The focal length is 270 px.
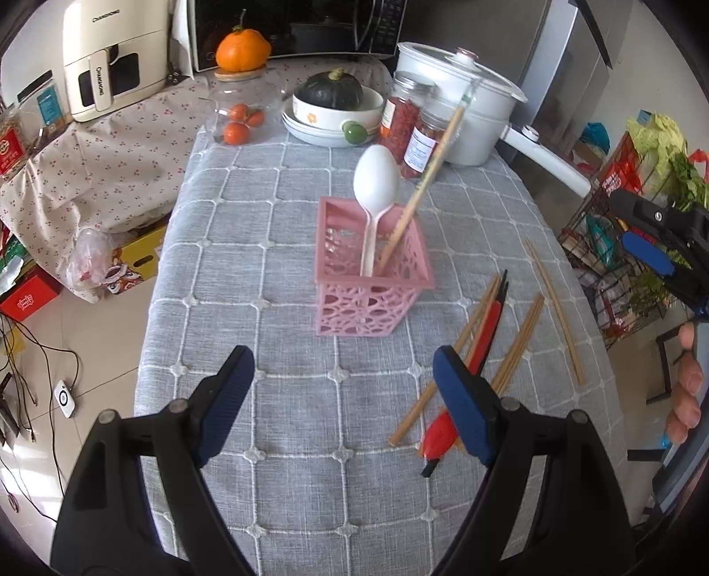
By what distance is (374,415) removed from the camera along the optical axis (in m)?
0.206

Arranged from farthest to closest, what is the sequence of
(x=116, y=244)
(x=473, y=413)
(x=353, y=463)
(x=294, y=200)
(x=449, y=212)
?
1. (x=116, y=244)
2. (x=449, y=212)
3. (x=294, y=200)
4. (x=353, y=463)
5. (x=473, y=413)

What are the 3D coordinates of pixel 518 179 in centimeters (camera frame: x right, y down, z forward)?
(36.0, -20.3, 44.7)

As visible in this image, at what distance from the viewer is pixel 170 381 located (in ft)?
0.634

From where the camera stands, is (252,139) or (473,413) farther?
(252,139)

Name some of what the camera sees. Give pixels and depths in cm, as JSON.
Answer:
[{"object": "red spoon", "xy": [439, 437], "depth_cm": 18.9}, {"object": "long handle", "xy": [555, 161], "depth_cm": 34.0}, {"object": "pink openwork basket", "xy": [372, 284], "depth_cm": 16.4}, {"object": "white spoon", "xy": [375, 182], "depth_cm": 18.5}, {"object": "grey checked cloth", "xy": [266, 248], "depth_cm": 28.1}, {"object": "wooden chopstick", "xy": [426, 182], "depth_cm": 17.8}]

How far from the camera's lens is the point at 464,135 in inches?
14.02

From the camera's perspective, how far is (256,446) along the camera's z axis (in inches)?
7.02

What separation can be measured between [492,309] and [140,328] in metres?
0.688

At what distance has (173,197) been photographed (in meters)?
0.479

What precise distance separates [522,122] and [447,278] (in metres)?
0.502

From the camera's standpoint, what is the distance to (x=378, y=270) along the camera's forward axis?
0.213 m

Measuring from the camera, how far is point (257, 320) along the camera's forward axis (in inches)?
9.41

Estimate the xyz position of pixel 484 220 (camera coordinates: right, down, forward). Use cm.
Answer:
(20.9, -8.5, 35.8)

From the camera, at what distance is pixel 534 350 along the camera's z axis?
253 millimetres

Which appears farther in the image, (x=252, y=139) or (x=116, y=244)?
(x=116, y=244)

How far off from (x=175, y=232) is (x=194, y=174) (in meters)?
0.117

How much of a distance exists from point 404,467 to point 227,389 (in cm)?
17.9
